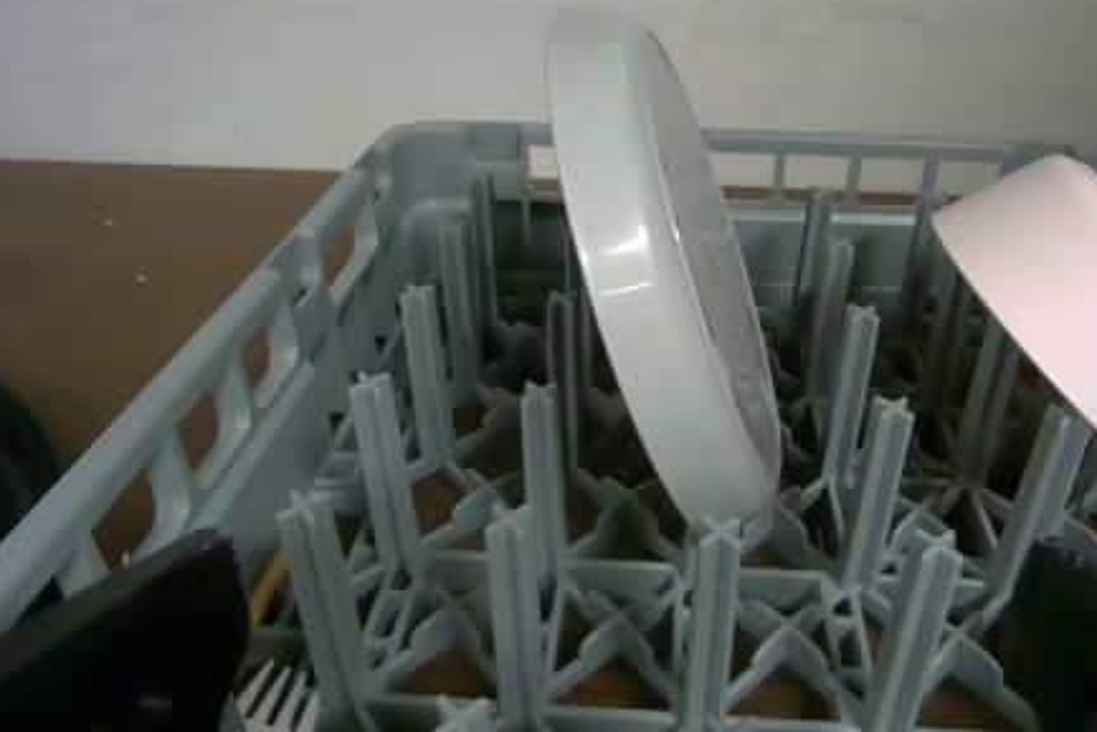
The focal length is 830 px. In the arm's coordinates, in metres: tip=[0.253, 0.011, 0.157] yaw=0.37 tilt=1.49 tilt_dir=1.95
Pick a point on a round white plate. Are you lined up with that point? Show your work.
Round white plate: pixel (665, 254)
Where the gripper would land if lowered vertically: below the image
Error right in the image ≈ 0.007 m
Error up in the image ≈ 0.117 m
Image right, in the arm's axes = (cos(yaw), sin(yaw)) = (cos(0.37), sin(0.37)) = (0.932, 0.362)
Image up, in the arm's axes = (-sin(yaw), cos(yaw)) = (-0.362, 0.932)
Move = error right × image right + error up × image up = 0.007 × (0.932, 0.362) + 0.117 × (-0.362, 0.932) = (-0.036, 0.112) m
New position = tip + move = (0.253, 0.011) + (-0.036, 0.112) = (0.217, 0.123) m
Distance to move = √((-0.036)² + 0.112²) = 0.118 m
Lined up (within 0.02 m)? 0.118 ≥ 0.02, so no
